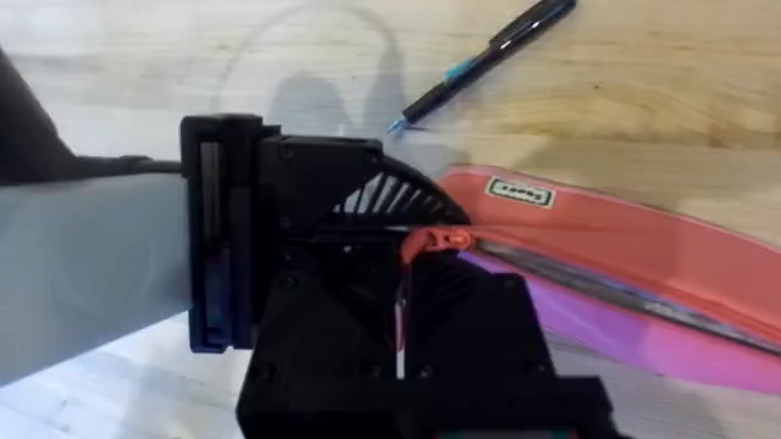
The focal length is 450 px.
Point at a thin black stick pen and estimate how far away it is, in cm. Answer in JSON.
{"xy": [541, 17], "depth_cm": 27.9}
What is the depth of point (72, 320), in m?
0.136
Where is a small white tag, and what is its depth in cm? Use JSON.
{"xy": [530, 194], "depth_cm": 24.8}
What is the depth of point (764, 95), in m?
0.251
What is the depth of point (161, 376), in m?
0.393
